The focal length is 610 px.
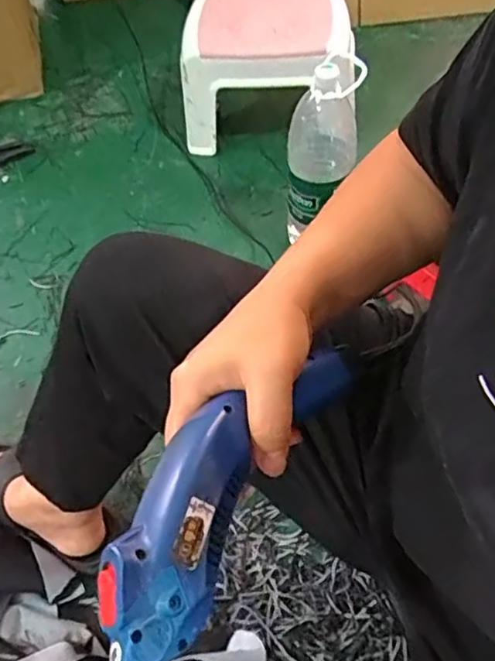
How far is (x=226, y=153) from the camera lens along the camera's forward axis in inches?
46.35

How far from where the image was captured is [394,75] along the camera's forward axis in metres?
1.30

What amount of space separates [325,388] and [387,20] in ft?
3.91

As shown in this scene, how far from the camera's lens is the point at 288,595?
29.07 inches

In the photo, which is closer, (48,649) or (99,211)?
(48,649)

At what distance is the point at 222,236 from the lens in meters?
1.06

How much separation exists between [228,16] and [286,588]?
926 millimetres

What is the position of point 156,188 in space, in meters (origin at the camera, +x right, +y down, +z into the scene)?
(-0.168, -0.263, 1.132)

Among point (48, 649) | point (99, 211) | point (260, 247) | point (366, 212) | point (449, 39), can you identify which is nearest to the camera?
point (366, 212)

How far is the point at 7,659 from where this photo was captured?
0.68 meters

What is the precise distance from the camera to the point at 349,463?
1.459 ft

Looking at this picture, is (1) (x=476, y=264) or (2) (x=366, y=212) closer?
(1) (x=476, y=264)

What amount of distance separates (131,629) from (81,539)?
50.6 centimetres

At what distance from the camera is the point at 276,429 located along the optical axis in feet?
1.03

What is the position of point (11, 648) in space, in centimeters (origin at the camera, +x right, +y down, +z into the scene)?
(-26.8, 36.1, 69.8)

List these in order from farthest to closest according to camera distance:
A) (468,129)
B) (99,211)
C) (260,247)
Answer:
(99,211)
(260,247)
(468,129)

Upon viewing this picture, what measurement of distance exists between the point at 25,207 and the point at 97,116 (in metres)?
0.26

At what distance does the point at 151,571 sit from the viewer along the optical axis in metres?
0.27

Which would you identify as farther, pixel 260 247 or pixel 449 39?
pixel 449 39

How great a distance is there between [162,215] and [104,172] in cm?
17.7

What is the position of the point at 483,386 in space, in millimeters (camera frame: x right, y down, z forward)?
(107, 25, 274)

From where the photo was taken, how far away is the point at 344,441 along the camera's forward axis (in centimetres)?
44.5

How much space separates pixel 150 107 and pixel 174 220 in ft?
1.05
